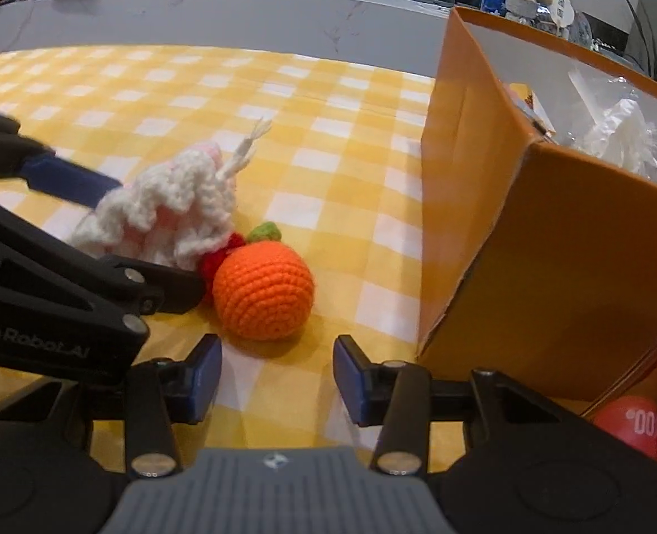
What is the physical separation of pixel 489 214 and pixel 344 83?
31.3 cm

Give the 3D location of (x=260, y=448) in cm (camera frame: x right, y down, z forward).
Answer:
(-2.4, 6.7, 14.4)

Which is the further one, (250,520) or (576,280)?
(576,280)

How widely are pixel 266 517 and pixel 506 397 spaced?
5.9 cm

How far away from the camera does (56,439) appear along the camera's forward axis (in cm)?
5.6

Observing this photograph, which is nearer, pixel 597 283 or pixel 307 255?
pixel 597 283

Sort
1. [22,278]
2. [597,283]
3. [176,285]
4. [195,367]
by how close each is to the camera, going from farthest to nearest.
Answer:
[176,285] > [597,283] > [195,367] > [22,278]

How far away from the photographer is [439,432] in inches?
6.07

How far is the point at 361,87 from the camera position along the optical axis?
381 millimetres

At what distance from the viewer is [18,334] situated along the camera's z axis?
0.069 metres

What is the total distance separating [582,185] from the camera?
10.0 cm

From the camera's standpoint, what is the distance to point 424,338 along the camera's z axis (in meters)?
0.167

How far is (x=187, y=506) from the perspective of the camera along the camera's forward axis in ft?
0.163

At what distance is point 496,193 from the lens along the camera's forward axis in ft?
0.385

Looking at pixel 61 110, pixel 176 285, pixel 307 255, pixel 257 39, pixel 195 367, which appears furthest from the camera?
pixel 257 39

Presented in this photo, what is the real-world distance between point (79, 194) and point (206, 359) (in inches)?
4.05

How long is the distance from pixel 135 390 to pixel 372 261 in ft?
0.505

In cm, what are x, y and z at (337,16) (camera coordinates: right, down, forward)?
(5.7, -90.0, 132.9)

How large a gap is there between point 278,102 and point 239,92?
0.130 feet

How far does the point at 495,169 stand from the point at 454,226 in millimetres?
47

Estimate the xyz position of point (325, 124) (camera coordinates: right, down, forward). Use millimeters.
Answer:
(0, -111, 316)

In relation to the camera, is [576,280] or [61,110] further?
[61,110]

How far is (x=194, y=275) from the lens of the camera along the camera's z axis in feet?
0.533
